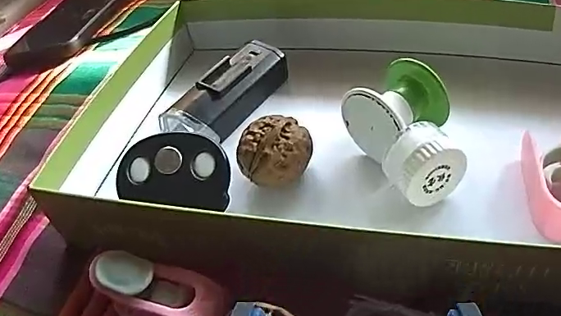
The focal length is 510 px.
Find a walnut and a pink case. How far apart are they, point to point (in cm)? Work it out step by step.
Walnut: pixel (274, 149), depth ≈ 18.7 cm
Pink case: pixel (158, 291), depth ≈ 15.2 cm
Gap in the image plane ≈ 5.8 cm
Depth gap = 18.7 − 15.2 = 3.5 cm
Distance = √(gap in the image plane² + depth gap²) = √(5.8² + 3.5²) = 6.8 cm
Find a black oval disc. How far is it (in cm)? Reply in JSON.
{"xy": [174, 169], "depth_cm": 17.9}
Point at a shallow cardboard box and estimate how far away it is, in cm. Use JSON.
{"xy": [371, 243], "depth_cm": 14.2}
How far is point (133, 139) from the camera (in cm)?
22.8
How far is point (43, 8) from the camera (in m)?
0.40
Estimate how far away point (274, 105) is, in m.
0.24
